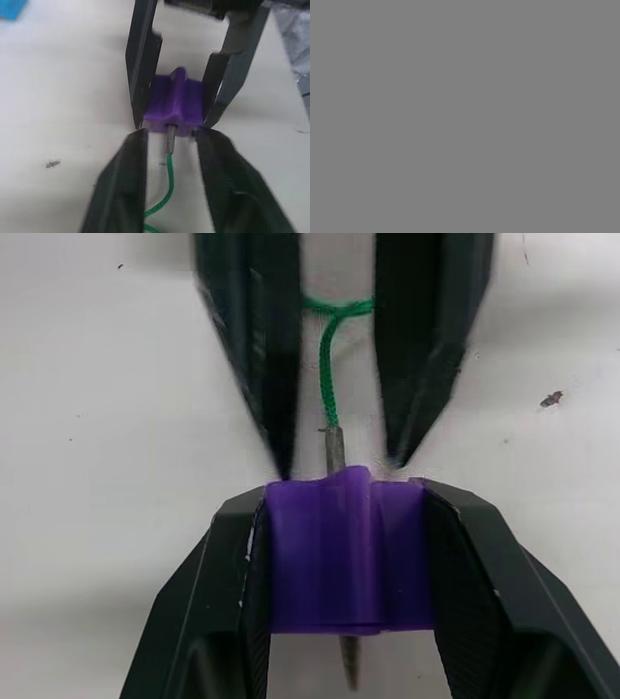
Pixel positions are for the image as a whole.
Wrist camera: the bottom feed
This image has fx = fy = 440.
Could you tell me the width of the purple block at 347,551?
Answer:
about 0.029 m
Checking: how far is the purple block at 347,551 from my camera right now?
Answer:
about 0.081 m
